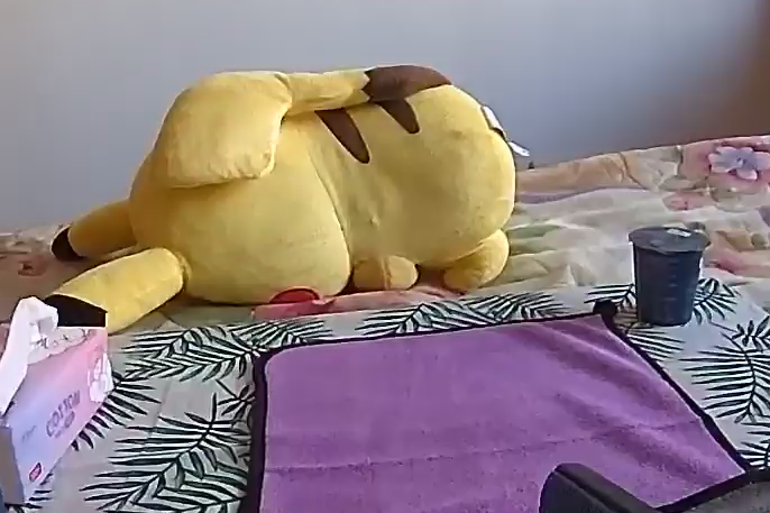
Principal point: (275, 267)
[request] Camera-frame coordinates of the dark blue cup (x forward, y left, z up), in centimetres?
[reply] [60.4, -30.3, 2.0]
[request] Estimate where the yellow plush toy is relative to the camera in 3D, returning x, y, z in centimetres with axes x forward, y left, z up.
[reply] [80.0, -7.4, 9.9]
